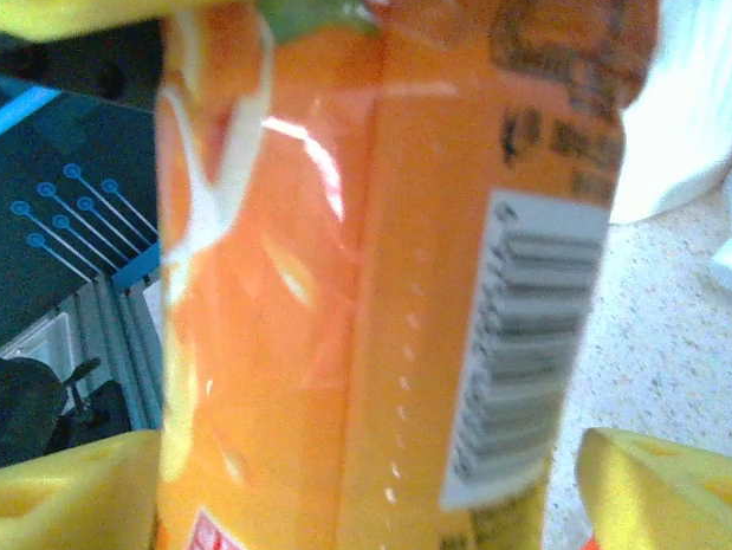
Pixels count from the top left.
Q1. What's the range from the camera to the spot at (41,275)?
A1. About 59.2 centimetres.

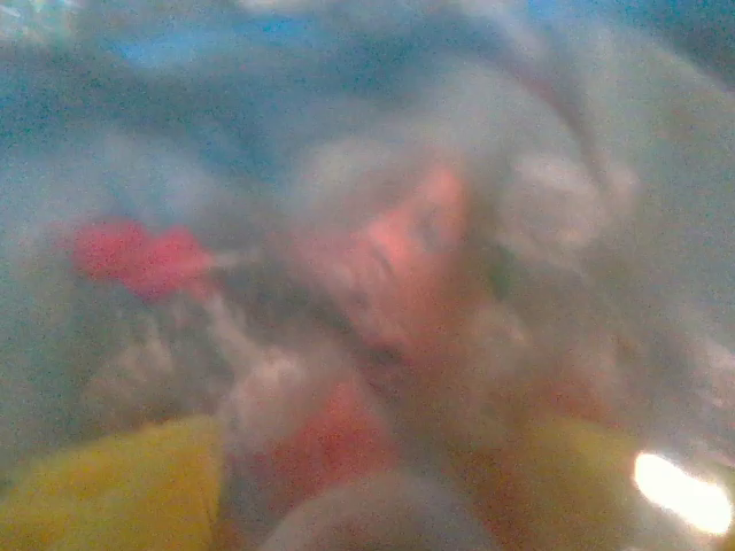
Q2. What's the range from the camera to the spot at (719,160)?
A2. About 13.6 centimetres.

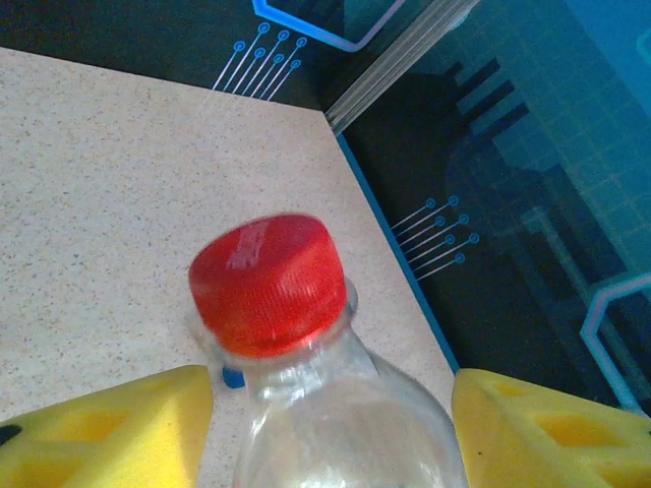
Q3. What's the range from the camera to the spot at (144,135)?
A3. About 48.7 centimetres.

